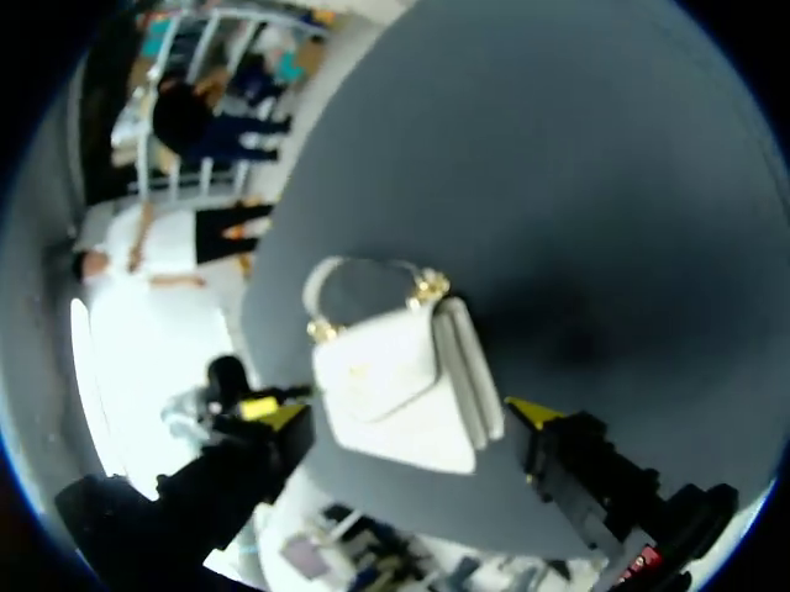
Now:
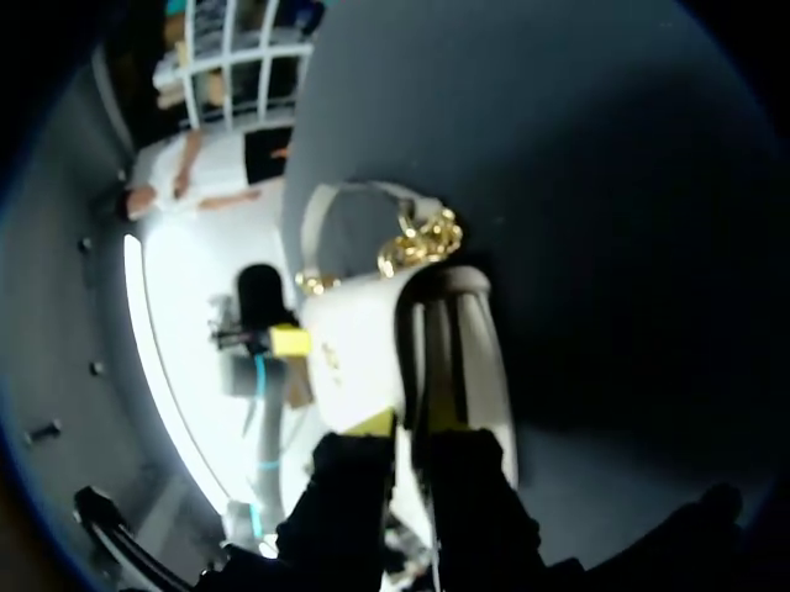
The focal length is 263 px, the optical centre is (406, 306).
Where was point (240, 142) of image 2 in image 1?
[190, 219]
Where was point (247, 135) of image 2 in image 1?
[198, 212]
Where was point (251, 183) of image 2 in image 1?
[199, 264]
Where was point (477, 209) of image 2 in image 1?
[449, 267]
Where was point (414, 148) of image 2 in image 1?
[408, 238]
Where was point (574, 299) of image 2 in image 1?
[501, 296]
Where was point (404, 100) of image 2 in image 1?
[400, 208]
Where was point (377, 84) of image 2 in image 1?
[377, 193]
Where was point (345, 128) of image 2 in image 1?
[345, 220]
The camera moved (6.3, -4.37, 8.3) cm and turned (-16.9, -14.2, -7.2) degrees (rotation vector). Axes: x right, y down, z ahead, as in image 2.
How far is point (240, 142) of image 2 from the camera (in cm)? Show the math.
Match in image 1: (190, 219)
Lens distortion: too large to triangulate
Depth by eye ~ 117.6 cm
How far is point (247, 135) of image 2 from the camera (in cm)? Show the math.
Match in image 1: (198, 212)
Lens distortion: too large to triangulate
Depth by eye ~ 116.2 cm
